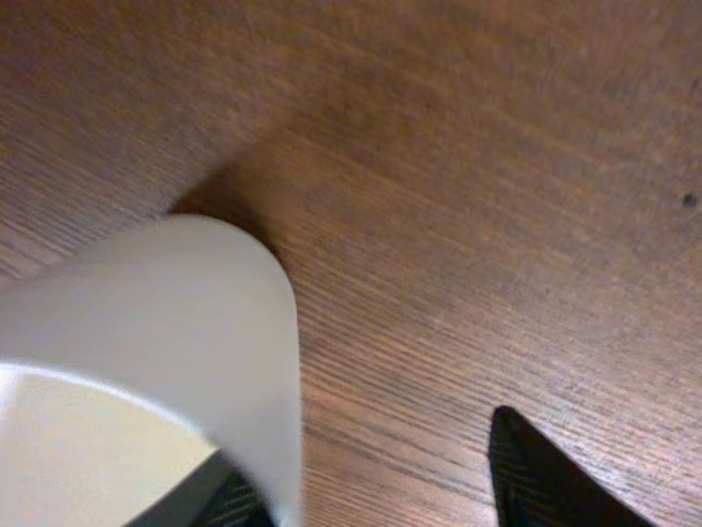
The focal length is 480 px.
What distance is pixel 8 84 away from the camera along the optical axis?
14.0cm

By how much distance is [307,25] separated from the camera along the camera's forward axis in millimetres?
123

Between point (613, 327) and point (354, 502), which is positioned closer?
point (613, 327)

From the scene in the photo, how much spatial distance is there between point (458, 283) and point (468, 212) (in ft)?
0.070

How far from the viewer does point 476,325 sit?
142 mm

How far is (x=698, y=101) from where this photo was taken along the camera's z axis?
113mm

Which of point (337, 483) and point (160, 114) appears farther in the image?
point (337, 483)

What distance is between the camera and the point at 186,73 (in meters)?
0.131

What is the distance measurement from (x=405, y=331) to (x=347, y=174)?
51 mm

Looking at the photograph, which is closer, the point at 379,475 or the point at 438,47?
the point at 438,47

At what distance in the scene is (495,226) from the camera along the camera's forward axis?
0.131 metres

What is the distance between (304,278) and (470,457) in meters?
0.082

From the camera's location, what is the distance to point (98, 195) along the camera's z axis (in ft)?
0.480

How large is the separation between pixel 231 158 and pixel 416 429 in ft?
0.338

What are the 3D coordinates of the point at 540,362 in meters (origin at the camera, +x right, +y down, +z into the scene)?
(0.059, 0.031, 0.143)

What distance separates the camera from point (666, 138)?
0.117m

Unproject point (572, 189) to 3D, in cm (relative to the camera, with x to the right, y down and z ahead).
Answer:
(6.1, -2.0, 12.5)

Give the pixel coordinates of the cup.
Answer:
(142, 352)
